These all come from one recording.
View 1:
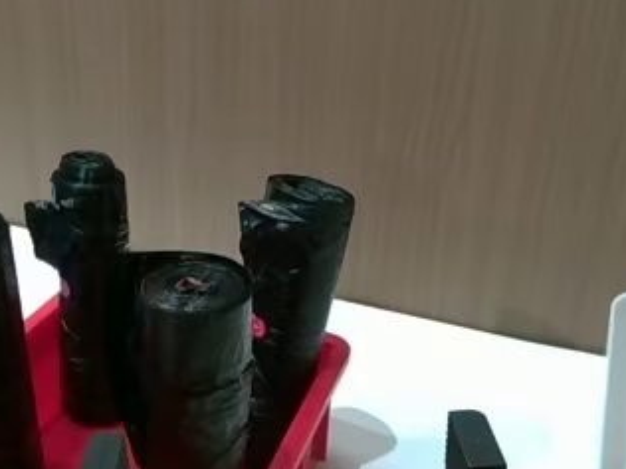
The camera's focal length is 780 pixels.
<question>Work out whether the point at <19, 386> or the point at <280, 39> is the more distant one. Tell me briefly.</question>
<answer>It's the point at <280, 39>.</answer>
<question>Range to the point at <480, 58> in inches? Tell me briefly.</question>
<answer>20.3 inches or so.</answer>
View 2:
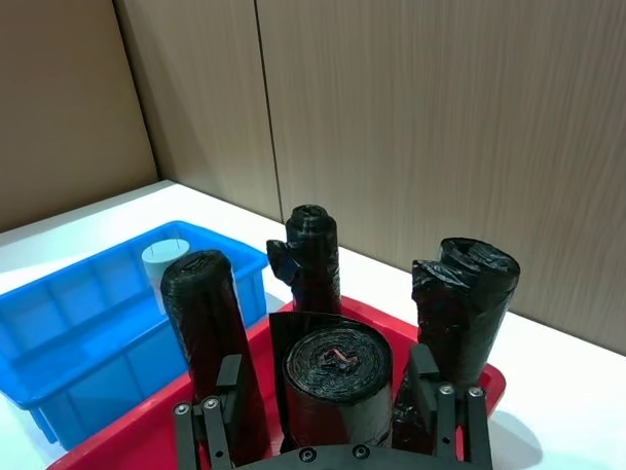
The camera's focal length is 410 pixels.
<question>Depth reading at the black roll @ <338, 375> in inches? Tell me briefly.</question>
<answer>It's roughly 6.3 inches from the lens.</answer>
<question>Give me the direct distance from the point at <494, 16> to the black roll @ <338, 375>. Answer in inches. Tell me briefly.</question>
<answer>Looks like 13.0 inches.</answer>
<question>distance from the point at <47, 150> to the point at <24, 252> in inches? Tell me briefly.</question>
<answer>Looks like 8.2 inches.</answer>
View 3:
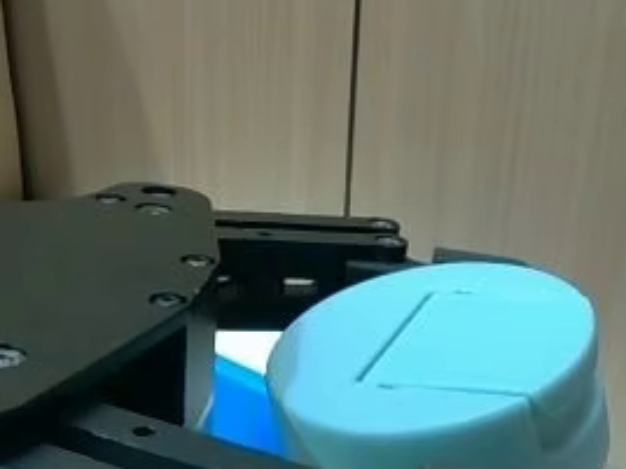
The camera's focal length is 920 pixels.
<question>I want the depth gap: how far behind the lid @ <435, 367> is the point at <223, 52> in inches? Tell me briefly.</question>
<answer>24.0 inches more distance.</answer>
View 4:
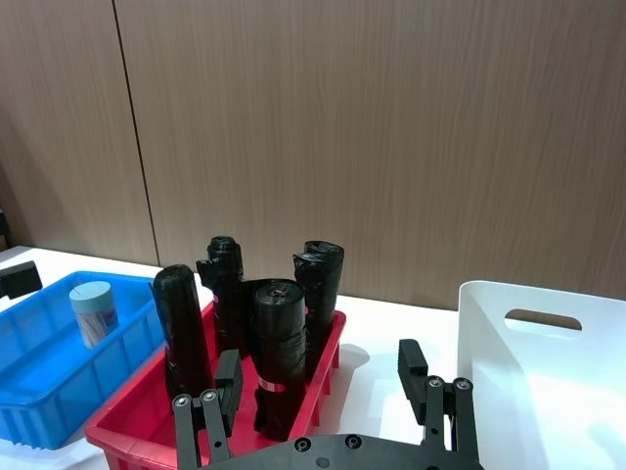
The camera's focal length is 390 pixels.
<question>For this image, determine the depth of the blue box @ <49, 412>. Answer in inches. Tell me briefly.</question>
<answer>Close to 14.1 inches.</answer>
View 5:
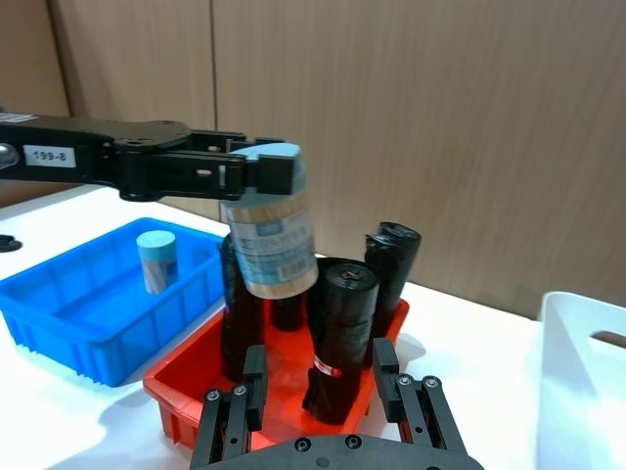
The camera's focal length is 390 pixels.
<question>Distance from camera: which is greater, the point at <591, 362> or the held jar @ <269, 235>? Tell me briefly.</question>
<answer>My answer is the point at <591, 362>.</answer>
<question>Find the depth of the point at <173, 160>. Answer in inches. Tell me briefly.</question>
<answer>Close to 6.6 inches.</answer>
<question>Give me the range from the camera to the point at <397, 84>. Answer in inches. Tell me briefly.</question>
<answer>It's roughly 20.5 inches from the lens.</answer>
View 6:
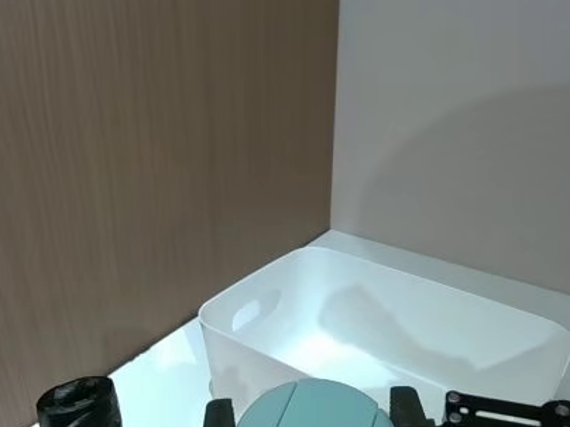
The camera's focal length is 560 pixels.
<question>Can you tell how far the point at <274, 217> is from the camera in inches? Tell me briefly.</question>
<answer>Approximately 31.7 inches.</answer>
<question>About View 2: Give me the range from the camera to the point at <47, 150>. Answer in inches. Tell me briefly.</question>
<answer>Close to 29.2 inches.</answer>
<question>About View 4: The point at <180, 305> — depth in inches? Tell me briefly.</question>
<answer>Somewhere near 14.4 inches.</answer>
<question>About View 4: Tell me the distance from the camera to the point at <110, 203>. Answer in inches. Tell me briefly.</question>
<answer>The point at <110, 203> sits about 29.4 inches away.</answer>
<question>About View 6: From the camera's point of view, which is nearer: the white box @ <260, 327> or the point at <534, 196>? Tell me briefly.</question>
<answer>The white box @ <260, 327> is nearer the lens.</answer>
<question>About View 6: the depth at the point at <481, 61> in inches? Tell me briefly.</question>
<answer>Roughly 28.5 inches from the viewpoint.</answer>
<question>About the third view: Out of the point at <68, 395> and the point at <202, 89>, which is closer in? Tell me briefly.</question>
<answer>The nearer one is the point at <68, 395>.</answer>
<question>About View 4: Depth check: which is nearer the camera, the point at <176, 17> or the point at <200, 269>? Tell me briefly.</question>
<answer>The point at <200, 269> is closer to the camera.</answer>
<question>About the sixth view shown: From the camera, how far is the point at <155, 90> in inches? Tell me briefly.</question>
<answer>Roughly 22.5 inches from the viewpoint.</answer>
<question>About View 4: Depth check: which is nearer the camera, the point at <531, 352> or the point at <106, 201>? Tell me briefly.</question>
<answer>The point at <531, 352>, by the look of it.</answer>
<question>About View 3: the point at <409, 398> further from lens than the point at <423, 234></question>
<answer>no</answer>
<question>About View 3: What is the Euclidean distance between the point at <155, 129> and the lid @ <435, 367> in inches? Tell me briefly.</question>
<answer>It comes to 28.0 inches.</answer>
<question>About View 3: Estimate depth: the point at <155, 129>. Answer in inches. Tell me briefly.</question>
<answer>Around 31.7 inches.</answer>
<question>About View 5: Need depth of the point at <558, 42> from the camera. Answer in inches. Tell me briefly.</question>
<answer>Close to 16.7 inches.</answer>
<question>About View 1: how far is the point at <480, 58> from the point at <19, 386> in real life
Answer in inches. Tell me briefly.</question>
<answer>Best guess: 13.7 inches.</answer>
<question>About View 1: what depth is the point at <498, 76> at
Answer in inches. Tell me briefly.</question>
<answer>I'd say 20.3 inches.</answer>
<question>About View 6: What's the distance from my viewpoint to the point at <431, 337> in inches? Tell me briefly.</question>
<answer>I'd estimate 22.7 inches.</answer>
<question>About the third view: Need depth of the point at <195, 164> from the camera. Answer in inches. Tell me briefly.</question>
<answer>30.7 inches or so.</answer>
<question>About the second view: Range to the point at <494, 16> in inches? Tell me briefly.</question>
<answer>The camera is 13.2 inches from the point at <494, 16>.</answer>
